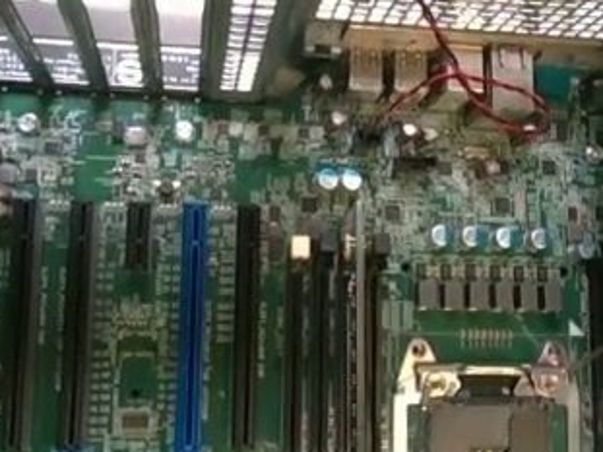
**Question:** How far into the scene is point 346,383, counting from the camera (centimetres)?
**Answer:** Approximately 29 cm.

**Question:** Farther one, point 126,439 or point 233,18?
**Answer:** Point 126,439.

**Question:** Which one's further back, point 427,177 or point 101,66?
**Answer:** Point 427,177.

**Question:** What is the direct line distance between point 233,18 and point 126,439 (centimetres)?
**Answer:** Approximately 16 cm.

